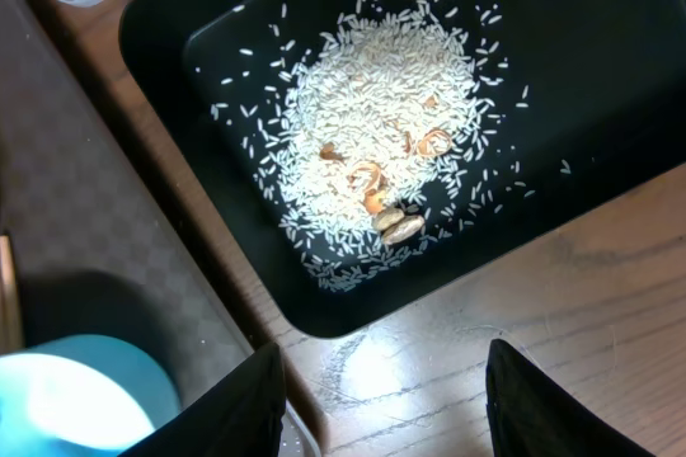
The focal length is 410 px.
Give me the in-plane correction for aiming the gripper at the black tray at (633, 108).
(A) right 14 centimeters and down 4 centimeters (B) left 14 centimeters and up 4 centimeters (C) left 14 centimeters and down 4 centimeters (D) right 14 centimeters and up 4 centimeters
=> D
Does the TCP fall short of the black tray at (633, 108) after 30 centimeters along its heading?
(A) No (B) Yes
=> A
